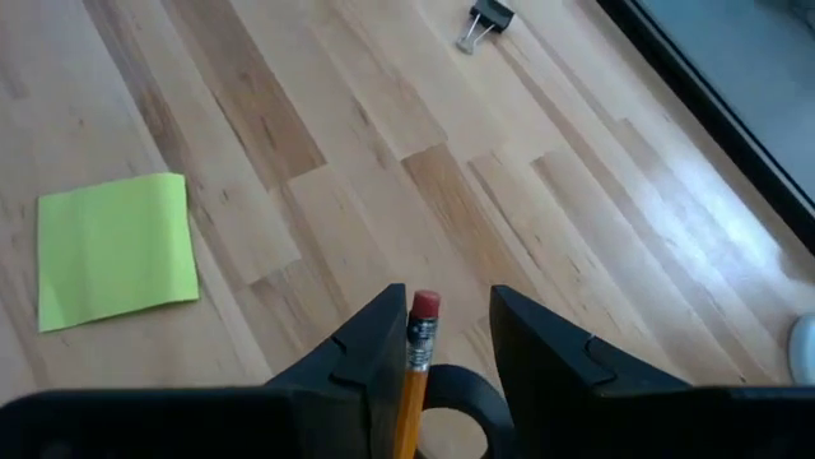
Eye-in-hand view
If the only one of the orange pencil located at (409, 406) and the black binder clip located at (499, 19) left unmoved is the one nearest the lens, is the black binder clip located at (499, 19) left unmoved? Answer: No.
If the two were slid sideways, each keeping its distance from the camera, until they overlapped in the picture, which of the black binder clip located at (499, 19) or the orange pencil located at (409, 406) would be on top? Answer: The orange pencil.
